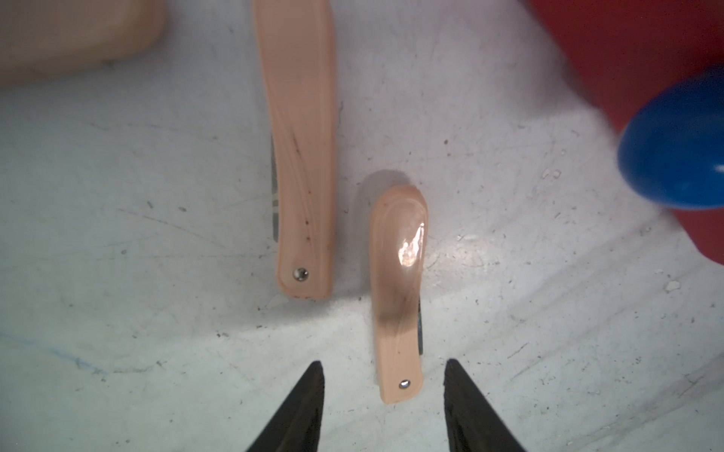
The peach-pink fruit knife is at a depth of 10.0 centimeters.
The side-to-side move that centers the gripper on the peach-pink fruit knife is 1.0 centimeters to the right.
For the fingers to point right at the peach-pink fruit knife, the wrist-cam view says move up.
